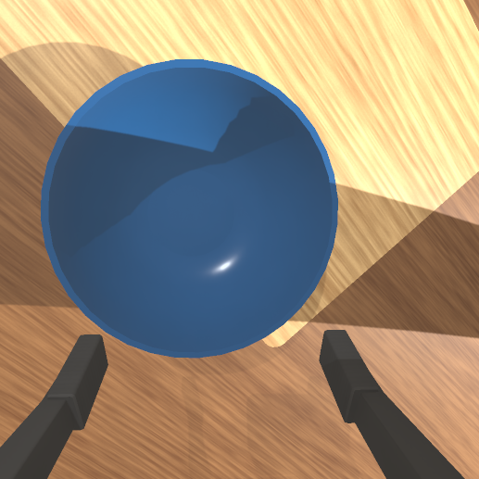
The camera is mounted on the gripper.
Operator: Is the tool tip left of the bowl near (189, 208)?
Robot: no
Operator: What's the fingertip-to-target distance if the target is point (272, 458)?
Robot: 184 millimeters
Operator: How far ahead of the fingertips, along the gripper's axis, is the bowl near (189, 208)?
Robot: 99 millimeters
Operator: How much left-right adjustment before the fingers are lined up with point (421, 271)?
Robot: right 150 millimeters
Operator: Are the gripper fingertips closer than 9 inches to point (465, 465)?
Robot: no
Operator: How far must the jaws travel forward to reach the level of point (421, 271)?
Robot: 113 millimeters
